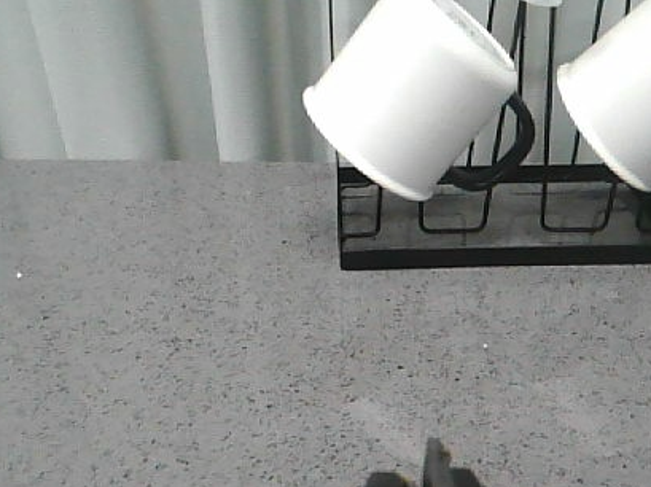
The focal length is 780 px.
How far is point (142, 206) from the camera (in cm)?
56.5
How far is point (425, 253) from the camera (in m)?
0.503
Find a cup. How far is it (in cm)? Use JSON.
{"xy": [421, 77], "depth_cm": 40.5}
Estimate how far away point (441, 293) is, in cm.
48.3
